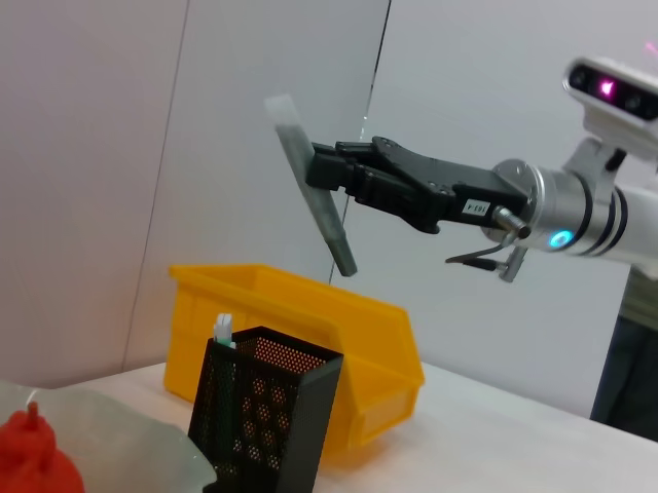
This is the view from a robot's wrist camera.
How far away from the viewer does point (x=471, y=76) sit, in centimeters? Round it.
88 centimeters.
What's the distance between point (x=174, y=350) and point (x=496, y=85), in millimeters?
569 millimeters.
